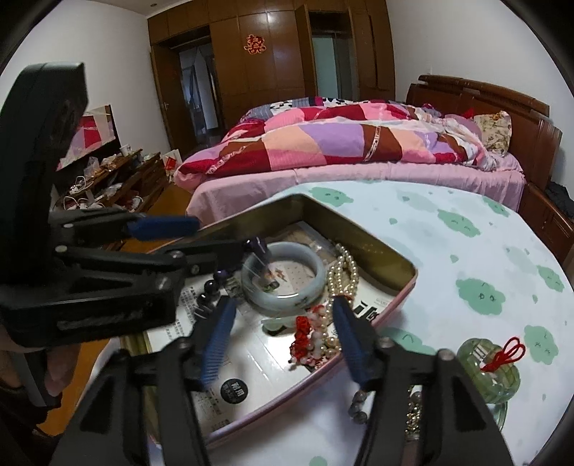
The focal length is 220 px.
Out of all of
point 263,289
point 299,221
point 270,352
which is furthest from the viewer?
point 299,221

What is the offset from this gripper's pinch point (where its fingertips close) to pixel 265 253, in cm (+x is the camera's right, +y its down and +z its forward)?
(-1.4, -2.9, 5.8)

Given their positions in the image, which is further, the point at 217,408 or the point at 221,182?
the point at 221,182

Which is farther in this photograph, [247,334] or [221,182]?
[221,182]

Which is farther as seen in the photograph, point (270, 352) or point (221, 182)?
point (221, 182)

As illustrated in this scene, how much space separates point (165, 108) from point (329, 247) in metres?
3.467

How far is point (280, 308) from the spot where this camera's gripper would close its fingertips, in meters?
0.037

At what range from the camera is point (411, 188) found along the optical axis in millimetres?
297

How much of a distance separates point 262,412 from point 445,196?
36.3 centimetres

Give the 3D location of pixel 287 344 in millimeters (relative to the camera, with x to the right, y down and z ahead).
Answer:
(6, 73, 148)

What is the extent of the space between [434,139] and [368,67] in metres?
2.533

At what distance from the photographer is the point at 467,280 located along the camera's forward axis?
163 millimetres

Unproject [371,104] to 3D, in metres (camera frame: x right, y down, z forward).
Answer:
(0.529, -0.813, 1.010)

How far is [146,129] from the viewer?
211.0 centimetres

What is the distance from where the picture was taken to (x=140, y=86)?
181.9 centimetres

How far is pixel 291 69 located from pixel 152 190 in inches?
96.25

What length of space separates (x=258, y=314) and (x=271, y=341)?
0.088 feet

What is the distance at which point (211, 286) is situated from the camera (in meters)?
0.176

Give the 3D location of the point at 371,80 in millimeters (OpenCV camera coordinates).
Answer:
(1339, -2419, 2360)

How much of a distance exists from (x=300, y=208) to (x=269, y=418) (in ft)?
0.658

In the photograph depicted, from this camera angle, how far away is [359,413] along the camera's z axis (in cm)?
10.2

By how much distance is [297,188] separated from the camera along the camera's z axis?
320 mm

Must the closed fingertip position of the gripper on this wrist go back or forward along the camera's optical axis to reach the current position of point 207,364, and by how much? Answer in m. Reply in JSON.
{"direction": "back", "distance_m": 0.058}

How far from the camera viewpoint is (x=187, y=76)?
9.745ft

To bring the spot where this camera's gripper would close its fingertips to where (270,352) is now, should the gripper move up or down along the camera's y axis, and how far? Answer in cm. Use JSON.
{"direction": "down", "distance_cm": 4.1}

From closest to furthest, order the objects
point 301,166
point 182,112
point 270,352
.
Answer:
point 270,352, point 301,166, point 182,112

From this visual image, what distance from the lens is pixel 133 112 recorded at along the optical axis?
5.914ft
